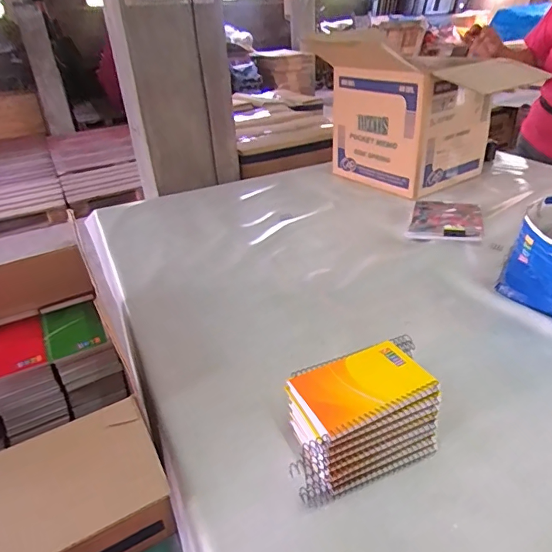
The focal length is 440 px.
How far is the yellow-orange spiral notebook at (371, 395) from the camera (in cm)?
45.3
